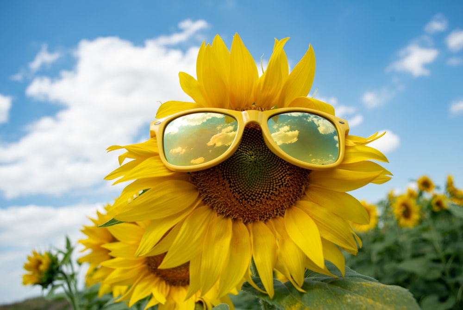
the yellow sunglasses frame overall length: 145 millimeters.
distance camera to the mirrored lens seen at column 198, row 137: 385 millimeters.
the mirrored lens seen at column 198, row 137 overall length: 57 millimeters.
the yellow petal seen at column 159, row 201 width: 23 millimeters.
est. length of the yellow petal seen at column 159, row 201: 62 millimeters.
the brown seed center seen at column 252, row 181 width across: 88 millimeters.
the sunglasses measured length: 143 millimeters.
